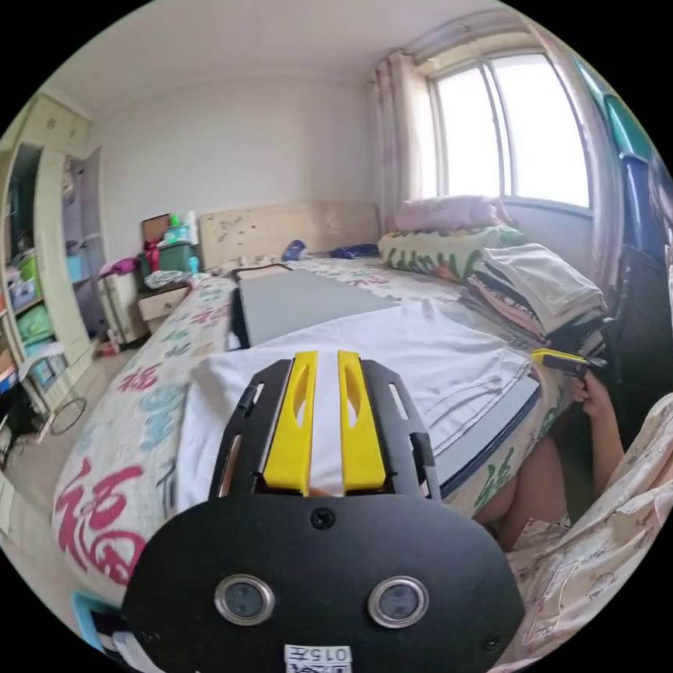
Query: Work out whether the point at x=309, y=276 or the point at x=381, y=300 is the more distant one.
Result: The point at x=309, y=276.
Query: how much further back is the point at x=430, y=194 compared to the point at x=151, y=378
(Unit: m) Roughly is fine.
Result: 1.8 meters.
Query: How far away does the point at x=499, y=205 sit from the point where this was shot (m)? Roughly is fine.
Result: 1.2 meters.
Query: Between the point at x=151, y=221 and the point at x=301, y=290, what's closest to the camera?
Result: The point at x=301, y=290.
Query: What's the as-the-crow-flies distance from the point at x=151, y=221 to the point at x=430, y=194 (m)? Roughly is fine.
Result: 3.8 meters.
